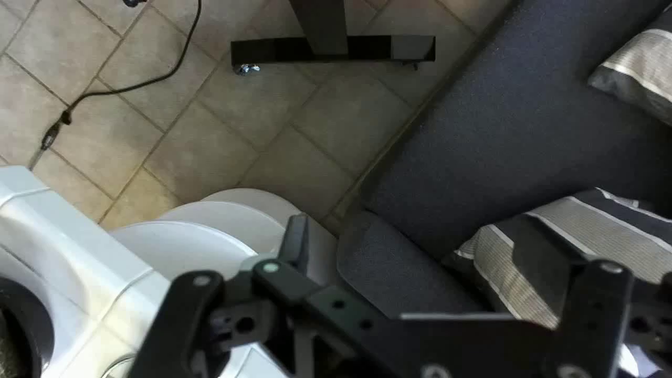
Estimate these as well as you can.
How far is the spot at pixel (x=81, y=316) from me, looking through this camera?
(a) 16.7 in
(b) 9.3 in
(a)
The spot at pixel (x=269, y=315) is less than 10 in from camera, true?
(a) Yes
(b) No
(a)
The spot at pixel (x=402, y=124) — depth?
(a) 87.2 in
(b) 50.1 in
(b)
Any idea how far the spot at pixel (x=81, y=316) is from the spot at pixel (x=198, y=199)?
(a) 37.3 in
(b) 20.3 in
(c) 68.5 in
(a)
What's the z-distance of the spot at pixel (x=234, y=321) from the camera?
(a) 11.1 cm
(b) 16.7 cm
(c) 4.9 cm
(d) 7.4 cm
(a)
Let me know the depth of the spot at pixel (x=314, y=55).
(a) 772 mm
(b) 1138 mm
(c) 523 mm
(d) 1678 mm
(b)
